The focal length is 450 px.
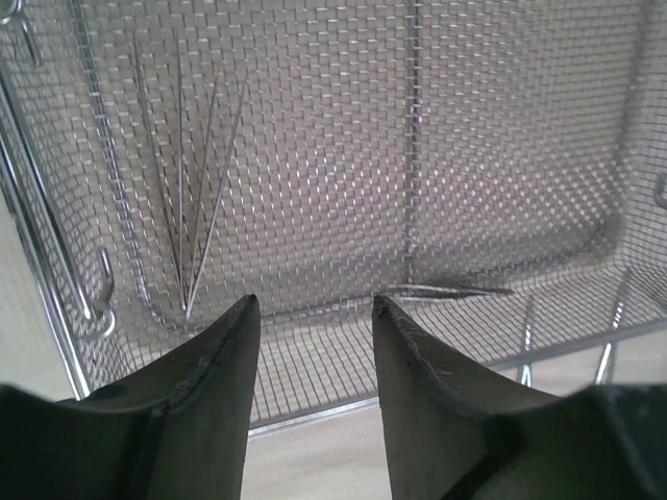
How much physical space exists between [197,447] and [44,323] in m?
0.198

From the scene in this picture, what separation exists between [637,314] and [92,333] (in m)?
0.308

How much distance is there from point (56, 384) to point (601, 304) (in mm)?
335

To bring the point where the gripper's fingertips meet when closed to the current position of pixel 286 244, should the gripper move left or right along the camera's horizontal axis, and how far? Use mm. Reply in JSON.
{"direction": "left", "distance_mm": 21}

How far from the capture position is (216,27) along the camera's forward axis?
0.658ft

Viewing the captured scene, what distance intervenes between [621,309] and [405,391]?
26.7cm

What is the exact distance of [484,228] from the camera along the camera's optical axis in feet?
0.946

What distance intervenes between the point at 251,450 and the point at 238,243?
147mm

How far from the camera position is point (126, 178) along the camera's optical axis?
0.211 metres

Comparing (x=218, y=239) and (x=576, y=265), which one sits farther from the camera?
(x=576, y=265)

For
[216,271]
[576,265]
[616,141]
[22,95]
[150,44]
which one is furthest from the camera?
[576,265]

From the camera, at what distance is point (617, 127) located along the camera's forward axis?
0.293 meters

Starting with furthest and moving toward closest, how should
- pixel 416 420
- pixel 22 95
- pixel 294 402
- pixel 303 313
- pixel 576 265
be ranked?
pixel 576 265 → pixel 303 313 → pixel 294 402 → pixel 22 95 → pixel 416 420

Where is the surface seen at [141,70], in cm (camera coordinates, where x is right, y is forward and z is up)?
(-8.6, 19.6, 8.0)

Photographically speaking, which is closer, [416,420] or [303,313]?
[416,420]

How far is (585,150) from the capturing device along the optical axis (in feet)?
0.956

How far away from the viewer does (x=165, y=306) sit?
0.785 ft

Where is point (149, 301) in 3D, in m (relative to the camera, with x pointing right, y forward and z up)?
(-0.098, 0.235, -0.028)

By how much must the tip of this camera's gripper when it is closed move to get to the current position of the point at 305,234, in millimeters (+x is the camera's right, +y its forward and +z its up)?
(-10, 102, 27)

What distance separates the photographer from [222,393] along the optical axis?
8.6 cm

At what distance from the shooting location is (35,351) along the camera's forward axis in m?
0.225

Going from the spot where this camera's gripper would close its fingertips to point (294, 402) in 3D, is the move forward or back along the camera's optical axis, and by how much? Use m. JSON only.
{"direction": "forward", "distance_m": 0.071}

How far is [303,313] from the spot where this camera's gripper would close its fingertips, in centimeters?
12.1

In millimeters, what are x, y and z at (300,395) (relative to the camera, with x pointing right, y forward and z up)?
(-17, 226, -74)

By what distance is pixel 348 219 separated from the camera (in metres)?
0.256

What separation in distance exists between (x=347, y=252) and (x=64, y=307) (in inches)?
5.93

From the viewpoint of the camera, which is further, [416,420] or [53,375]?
[53,375]
